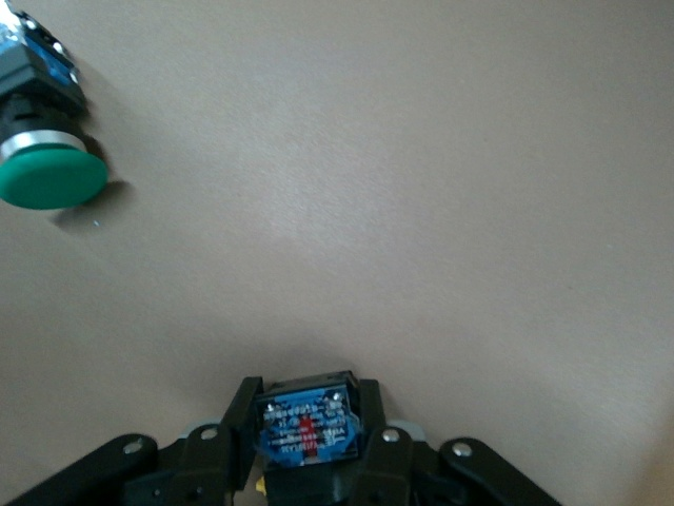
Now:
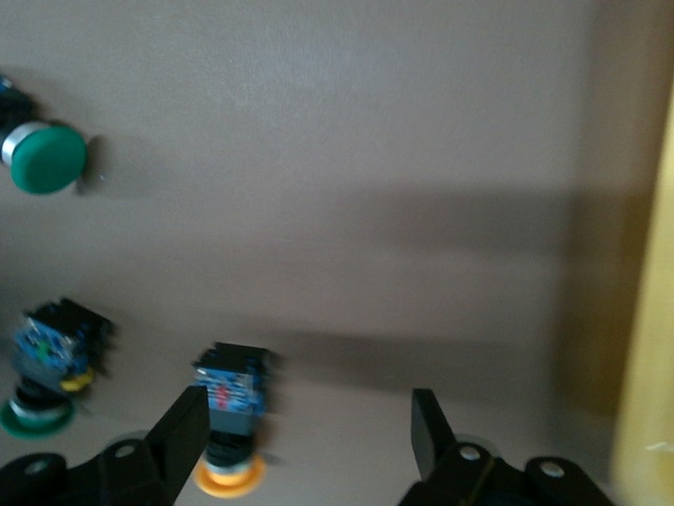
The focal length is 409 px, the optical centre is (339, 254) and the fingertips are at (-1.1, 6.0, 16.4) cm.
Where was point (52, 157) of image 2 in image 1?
[58, 178]
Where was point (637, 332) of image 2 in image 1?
out of view
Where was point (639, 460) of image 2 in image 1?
out of view
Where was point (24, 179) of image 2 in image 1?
[6, 184]
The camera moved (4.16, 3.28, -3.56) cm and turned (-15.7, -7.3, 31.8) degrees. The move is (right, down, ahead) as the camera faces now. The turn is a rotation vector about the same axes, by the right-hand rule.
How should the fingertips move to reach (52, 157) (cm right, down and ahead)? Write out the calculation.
Match in image 1: (58, 178)
Lens distortion: small
Without the rotation = (58, 178) rotated by (15.7, 7.3, -31.8) degrees = (92, 216)
Disparity in y = 216 - 157 = 59 px
Pixels from centre = 216 - 254 = -38 px
Depth = (focal length * move down - pixels from centre * move ahead) / disparity = (409 * 3.28 - (-38) * (-3.56)) / 59 = (1341.52 - 135.28) / 59 = 1206.24 / 59 = 20.4 cm
Right of the camera ~ -14.6 cm
Down from the camera ~ -4.9 cm
Offset = (right, down, depth) - fingertips = (-14.6, -4.9, 20.4) - (-1.1, 6.0, 16.4) = (-13.5, -10.9, 4.0) cm
Would closing now pinch that exact spot? no
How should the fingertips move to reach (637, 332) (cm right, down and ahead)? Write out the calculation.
Match in image 1: out of view, so can't triangulate
Depth by eye ~ 17.2 cm
Right of the camera ~ 12.7 cm
Down from the camera ~ 3.3 cm
Offset = (right, down, depth) - fingertips = (12.7, 3.3, 17.2) - (-1.1, 6.0, 16.4) = (13.8, -2.7, 0.8) cm
Would closing now pinch that exact spot? no
